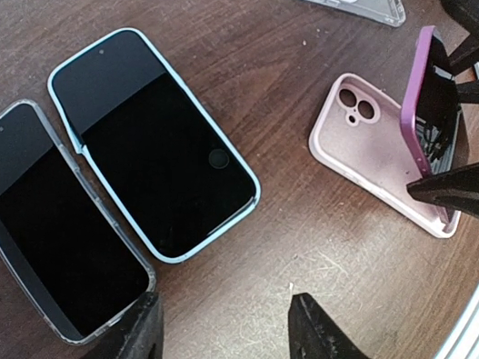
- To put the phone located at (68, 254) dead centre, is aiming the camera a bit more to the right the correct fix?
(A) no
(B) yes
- (A) no
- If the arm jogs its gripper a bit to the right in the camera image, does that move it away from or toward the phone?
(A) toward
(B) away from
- (B) away from
